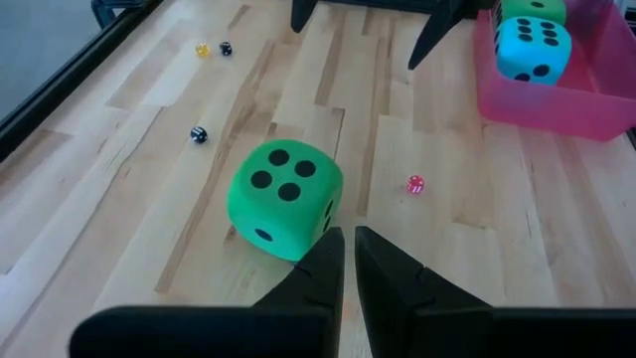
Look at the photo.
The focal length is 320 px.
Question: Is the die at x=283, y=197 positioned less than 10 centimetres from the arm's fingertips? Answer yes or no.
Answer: No

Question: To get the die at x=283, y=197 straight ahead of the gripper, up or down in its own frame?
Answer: Down

